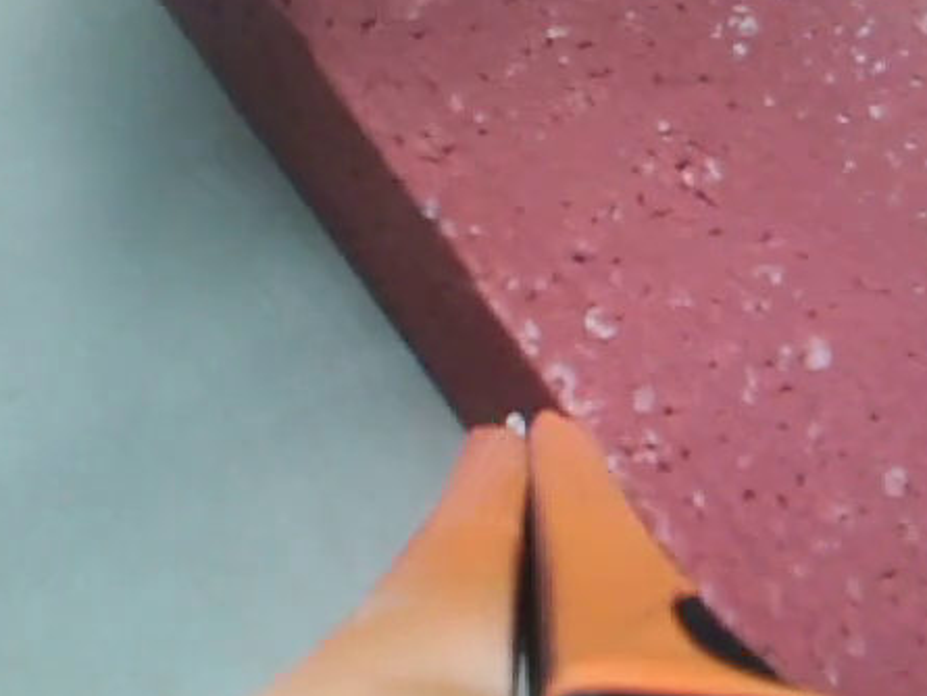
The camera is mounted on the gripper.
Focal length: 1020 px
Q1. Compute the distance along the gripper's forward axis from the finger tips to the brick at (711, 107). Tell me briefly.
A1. 0.040 m from the fingertips.

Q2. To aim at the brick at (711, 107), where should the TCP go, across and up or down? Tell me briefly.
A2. 0.025 m to the right and 0.037 m up, then it's aligned.

